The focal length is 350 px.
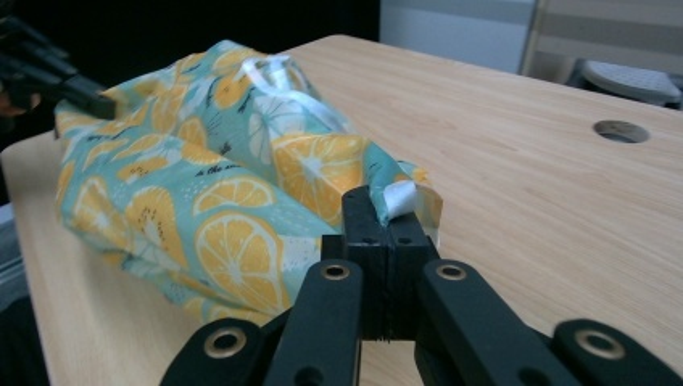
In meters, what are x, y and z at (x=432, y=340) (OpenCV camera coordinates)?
(0.018, 0.029, 0.069)

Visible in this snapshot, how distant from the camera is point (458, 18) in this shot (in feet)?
4.736

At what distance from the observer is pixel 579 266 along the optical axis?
9.58 inches

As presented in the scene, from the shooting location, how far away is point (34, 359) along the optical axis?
1.006 feet

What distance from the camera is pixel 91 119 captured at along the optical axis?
29.9cm

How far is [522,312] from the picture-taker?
0.722ft

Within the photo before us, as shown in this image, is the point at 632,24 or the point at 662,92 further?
the point at 662,92

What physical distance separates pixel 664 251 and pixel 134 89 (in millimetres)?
433

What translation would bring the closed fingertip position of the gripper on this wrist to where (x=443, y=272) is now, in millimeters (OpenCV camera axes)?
(12, 10, -40)

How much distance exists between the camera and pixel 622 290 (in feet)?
0.742

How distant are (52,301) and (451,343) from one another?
31.1 centimetres

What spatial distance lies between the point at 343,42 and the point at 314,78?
0.185 m

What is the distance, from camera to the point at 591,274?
23.7cm

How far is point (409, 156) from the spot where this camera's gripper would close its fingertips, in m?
0.264

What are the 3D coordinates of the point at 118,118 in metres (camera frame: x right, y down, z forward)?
(-0.195, -0.065, 0.304)

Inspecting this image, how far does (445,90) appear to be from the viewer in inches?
19.05

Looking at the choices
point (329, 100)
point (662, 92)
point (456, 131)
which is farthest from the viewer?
point (662, 92)

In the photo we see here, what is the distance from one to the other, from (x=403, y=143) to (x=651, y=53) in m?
1.227

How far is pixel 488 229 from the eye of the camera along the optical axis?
27.8 centimetres

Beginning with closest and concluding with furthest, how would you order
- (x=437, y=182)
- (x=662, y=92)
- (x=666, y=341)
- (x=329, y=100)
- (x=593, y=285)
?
(x=666, y=341), (x=593, y=285), (x=437, y=182), (x=329, y=100), (x=662, y=92)

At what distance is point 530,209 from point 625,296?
3.50 inches

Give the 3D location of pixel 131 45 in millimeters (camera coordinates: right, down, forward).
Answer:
(-584, -410, 968)

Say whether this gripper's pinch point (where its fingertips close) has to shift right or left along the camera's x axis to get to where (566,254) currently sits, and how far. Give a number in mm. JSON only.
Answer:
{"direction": "right", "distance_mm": 154}

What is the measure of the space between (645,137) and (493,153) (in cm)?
15.9

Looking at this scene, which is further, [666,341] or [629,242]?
[629,242]

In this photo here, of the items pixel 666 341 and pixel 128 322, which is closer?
pixel 666 341

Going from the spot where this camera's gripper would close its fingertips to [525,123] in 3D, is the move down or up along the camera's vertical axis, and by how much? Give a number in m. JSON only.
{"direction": "up", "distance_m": 0.087}
